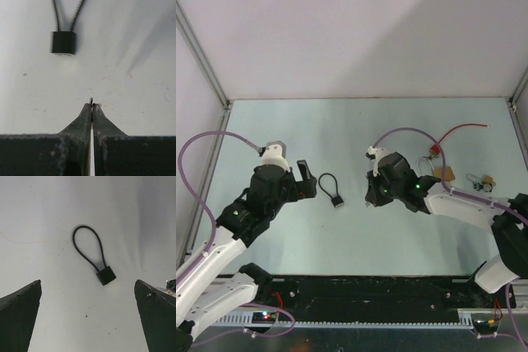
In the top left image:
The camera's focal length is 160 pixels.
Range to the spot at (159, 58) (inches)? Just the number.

7.7

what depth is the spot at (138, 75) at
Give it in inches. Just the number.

8.1

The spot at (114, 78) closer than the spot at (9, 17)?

yes

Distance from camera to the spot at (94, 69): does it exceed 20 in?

no

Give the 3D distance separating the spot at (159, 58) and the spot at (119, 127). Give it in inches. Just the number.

4.2

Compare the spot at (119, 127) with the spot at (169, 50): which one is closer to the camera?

spot at (169, 50)

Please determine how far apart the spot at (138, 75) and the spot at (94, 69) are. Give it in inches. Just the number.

2.4

